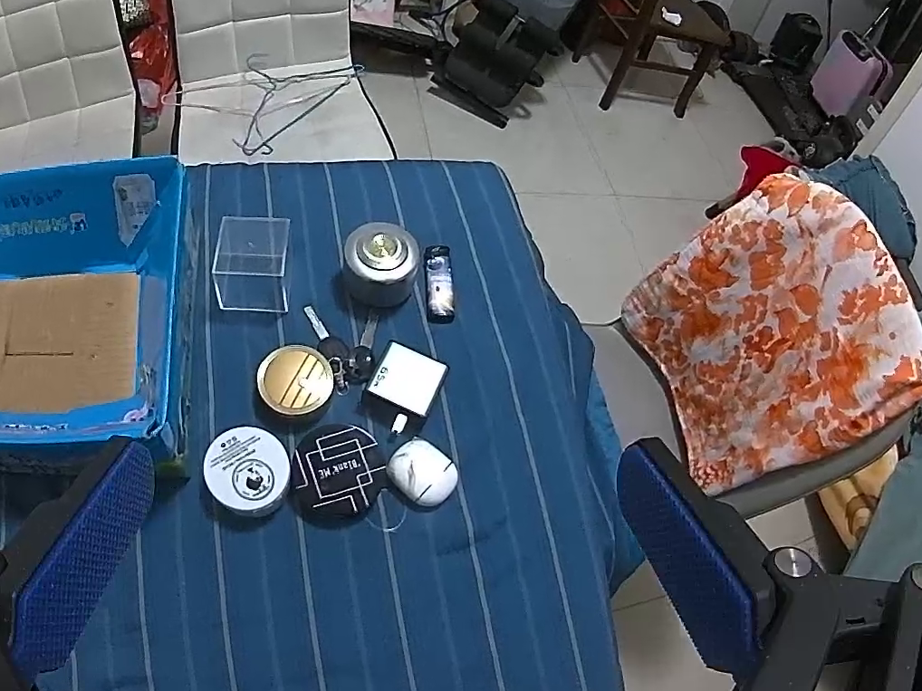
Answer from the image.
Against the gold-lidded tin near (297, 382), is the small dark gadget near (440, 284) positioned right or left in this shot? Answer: right
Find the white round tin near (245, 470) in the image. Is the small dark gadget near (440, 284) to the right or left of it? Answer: right
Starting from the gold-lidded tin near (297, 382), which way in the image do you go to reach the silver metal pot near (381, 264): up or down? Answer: up
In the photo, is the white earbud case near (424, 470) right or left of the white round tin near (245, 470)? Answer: right
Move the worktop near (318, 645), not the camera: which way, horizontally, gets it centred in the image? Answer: right
